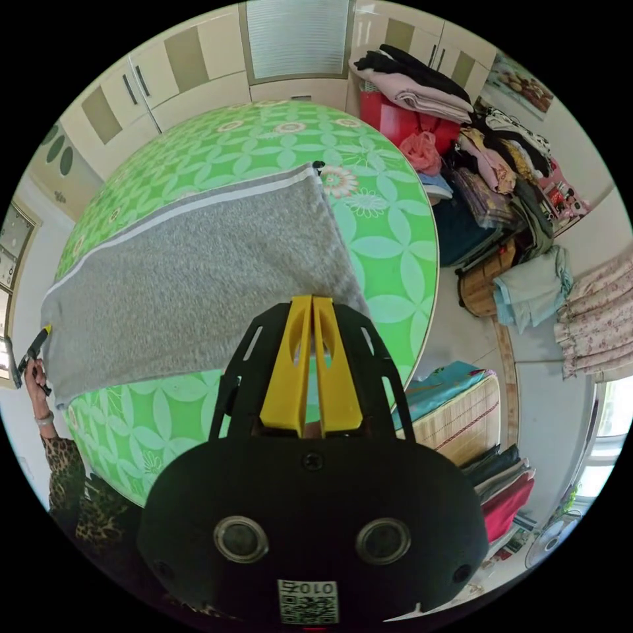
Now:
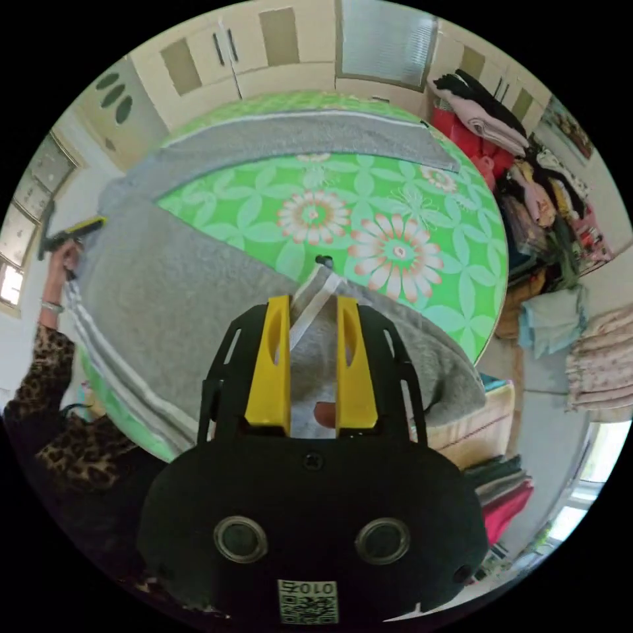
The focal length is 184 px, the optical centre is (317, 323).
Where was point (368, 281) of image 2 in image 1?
hidden
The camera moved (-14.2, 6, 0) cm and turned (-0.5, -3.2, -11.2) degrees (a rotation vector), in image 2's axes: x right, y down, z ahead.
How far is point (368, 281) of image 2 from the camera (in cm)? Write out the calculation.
Match in image 1: hidden, so can't triangulate
Estimated depth ≈ 21.2 cm
